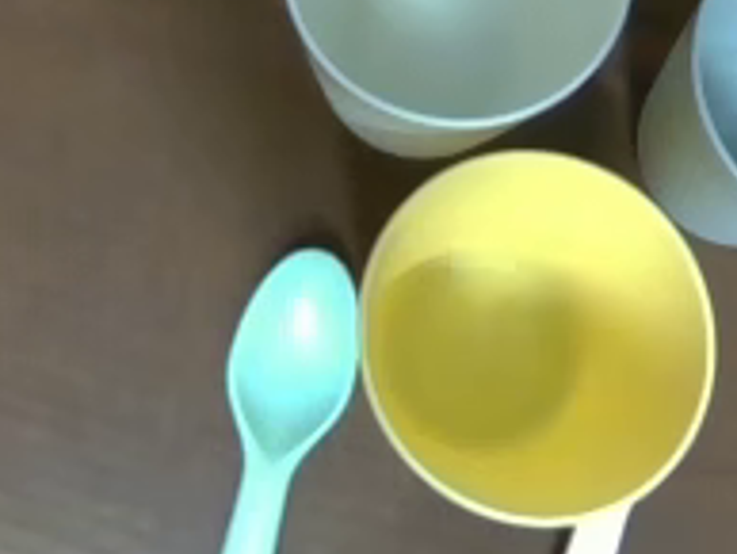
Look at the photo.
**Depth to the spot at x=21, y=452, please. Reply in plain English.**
In camera coordinates, the spot at x=21, y=452 has a depth of 13.0 inches.

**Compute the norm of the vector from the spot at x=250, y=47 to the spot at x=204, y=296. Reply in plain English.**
The distance from the spot at x=250, y=47 to the spot at x=204, y=296 is 2.8 inches.

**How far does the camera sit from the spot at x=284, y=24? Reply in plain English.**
The camera's distance to the spot at x=284, y=24 comes out to 13.7 inches.

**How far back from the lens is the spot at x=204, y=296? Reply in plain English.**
Seen from the camera, the spot at x=204, y=296 lies at a depth of 13.3 inches.

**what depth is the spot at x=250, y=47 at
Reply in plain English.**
Measured from the camera, the spot at x=250, y=47 is 13.7 inches away.

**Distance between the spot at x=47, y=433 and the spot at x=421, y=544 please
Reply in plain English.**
The spot at x=47, y=433 and the spot at x=421, y=544 sit about 4.0 inches from each other.

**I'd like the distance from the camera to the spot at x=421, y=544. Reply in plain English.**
From where the picture was taken, the spot at x=421, y=544 is about 13.2 inches away.

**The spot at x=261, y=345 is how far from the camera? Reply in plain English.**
The camera's distance to the spot at x=261, y=345 comes out to 13.1 inches.

